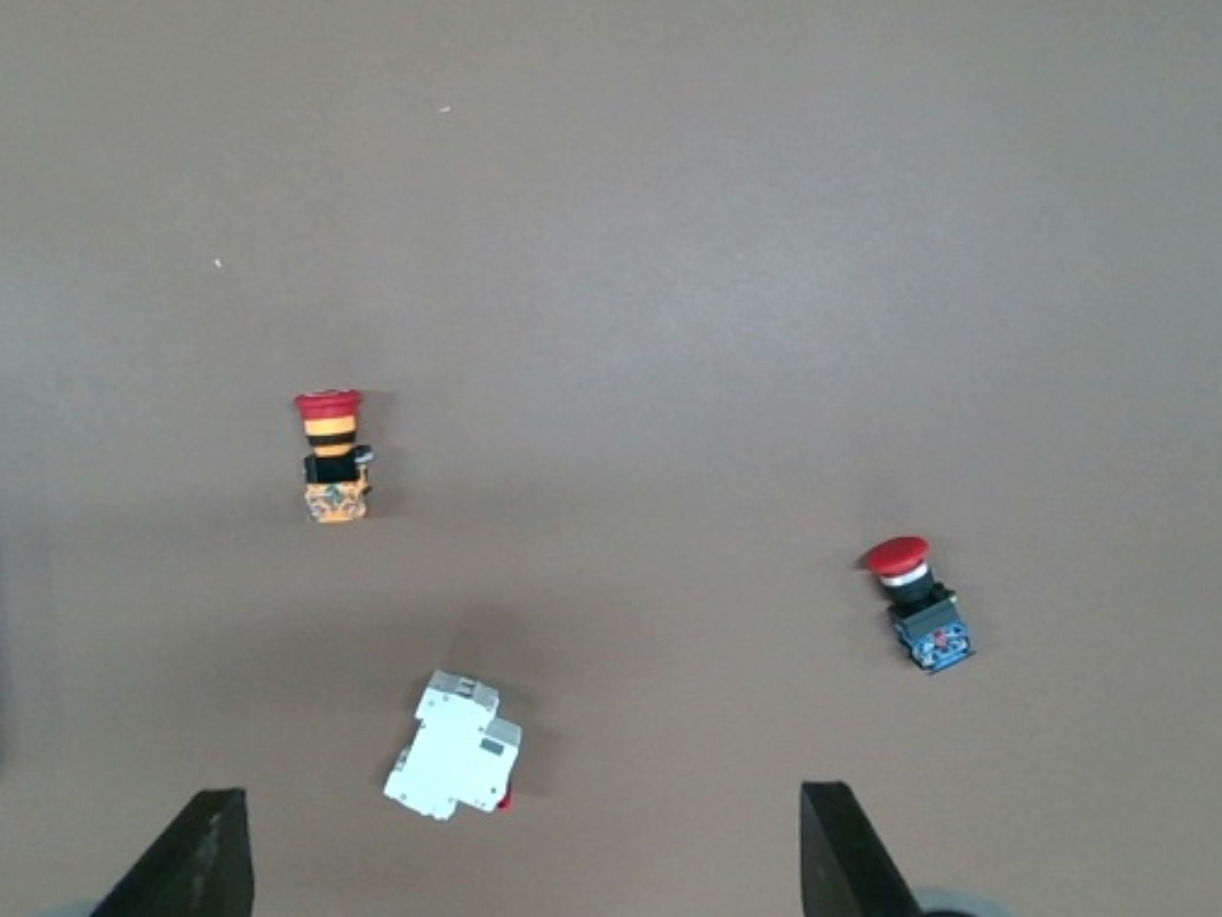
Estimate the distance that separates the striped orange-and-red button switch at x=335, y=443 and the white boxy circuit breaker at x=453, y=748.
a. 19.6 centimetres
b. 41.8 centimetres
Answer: a
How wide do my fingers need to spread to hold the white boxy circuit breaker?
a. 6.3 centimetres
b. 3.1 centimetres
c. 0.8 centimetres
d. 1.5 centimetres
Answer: a
